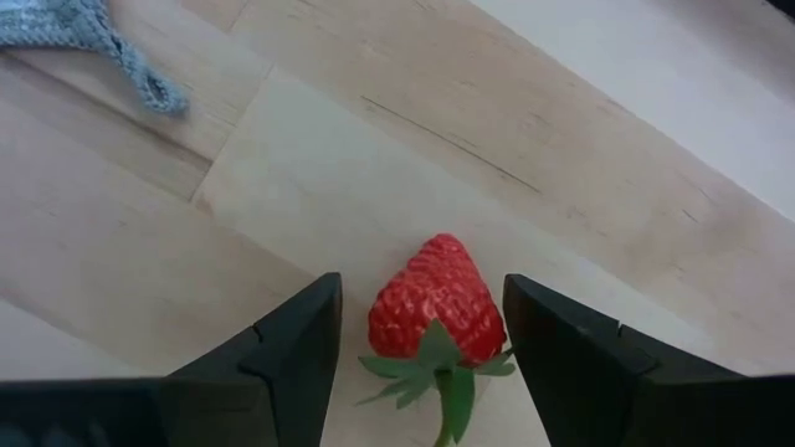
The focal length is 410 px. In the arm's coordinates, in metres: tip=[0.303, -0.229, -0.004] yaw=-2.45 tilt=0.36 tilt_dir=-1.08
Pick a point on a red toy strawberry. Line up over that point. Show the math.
Red toy strawberry: pixel (437, 304)
Spot straight below the gripper: (433, 290)
Gap right in the image ≈ -0.002 m
Gap up in the image ≈ -0.001 m
Image right, in the arm's axes = (cos(yaw), sin(yaw)) = (cos(-2.45), sin(-2.45)) = (-0.770, -0.638)
Image up, in the arm's axes = (-sin(yaw), cos(yaw)) = (0.638, -0.770)
Move = gap right × image right + gap up × image up = -0.002 × (-0.770, -0.638) + (-0.001) × (0.638, -0.770) = (0.001, 0.002) m
New position = tip + move = (0.303, -0.229) + (0.001, 0.002) = (0.304, -0.227) m
Distance to move = √(0.001² + 0.002²) = 0.002 m
Lined up before the move (within 0.02 m)? 0.002 < 0.02, so yes
